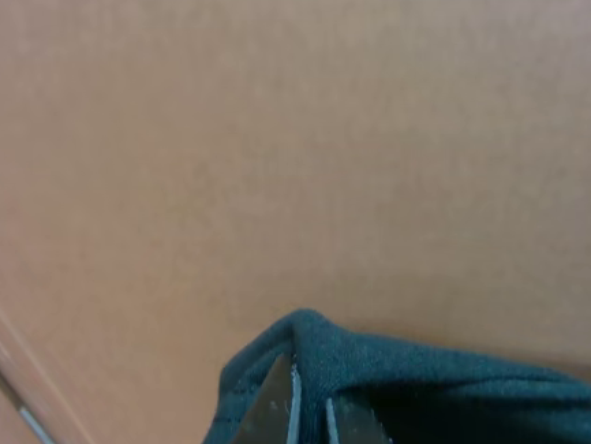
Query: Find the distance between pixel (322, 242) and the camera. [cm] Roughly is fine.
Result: roughly 31 cm
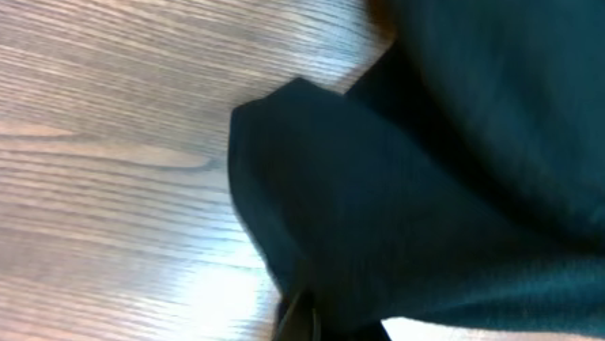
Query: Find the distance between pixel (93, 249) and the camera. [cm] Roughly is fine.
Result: roughly 34 cm
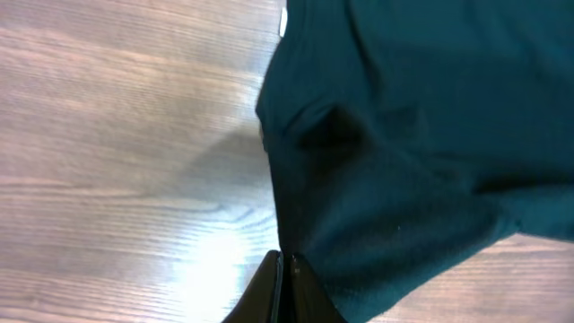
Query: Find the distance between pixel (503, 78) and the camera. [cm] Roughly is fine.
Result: roughly 37 cm
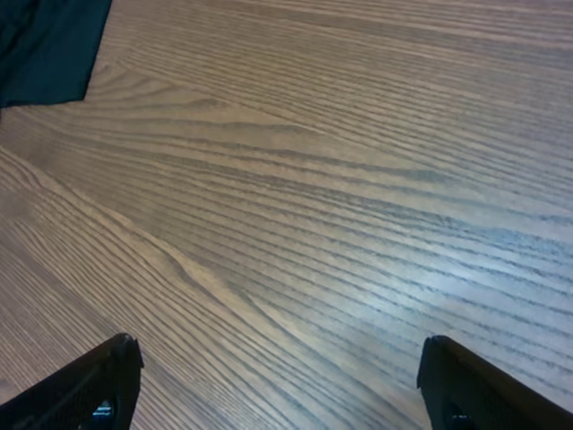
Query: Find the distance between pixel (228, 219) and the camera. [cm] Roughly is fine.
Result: roughly 28 cm
